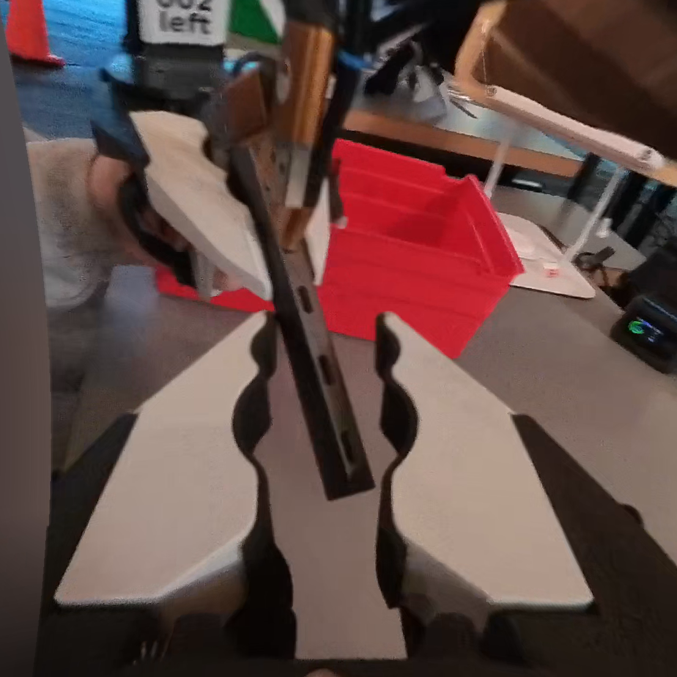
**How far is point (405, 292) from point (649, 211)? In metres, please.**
2.543

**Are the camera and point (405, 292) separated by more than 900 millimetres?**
no

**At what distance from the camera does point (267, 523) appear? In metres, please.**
0.074

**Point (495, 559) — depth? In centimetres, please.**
6.7

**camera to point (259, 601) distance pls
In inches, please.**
9.3

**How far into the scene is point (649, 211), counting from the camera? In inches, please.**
95.3

